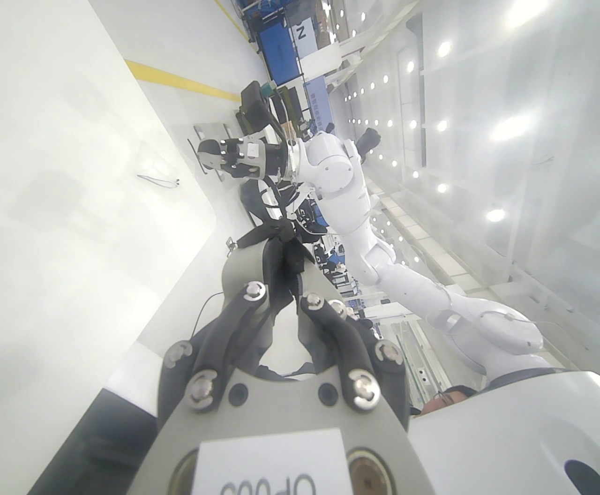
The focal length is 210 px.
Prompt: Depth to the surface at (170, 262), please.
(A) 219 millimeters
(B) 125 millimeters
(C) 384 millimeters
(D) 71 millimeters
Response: C

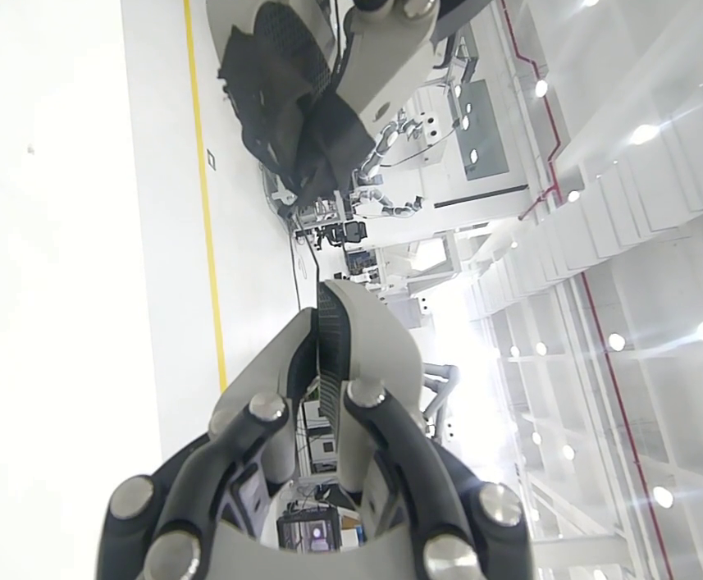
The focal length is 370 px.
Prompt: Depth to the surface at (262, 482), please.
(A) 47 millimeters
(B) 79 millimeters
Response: B

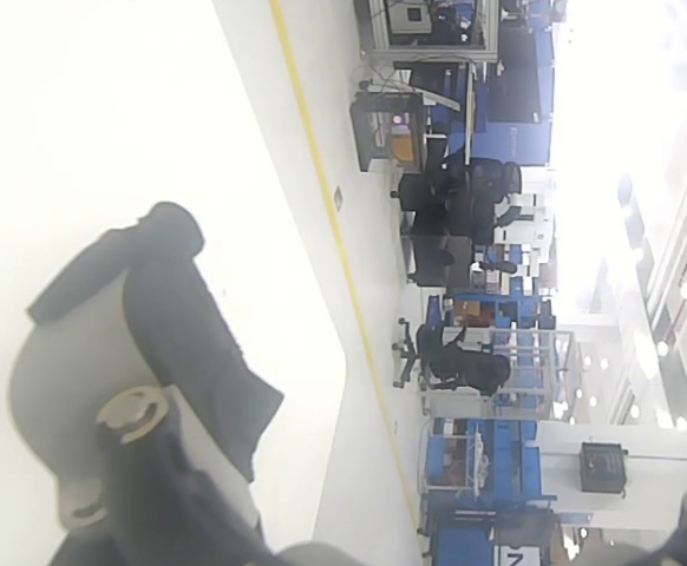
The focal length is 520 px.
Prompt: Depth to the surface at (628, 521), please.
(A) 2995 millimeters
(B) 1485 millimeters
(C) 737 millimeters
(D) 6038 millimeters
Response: D

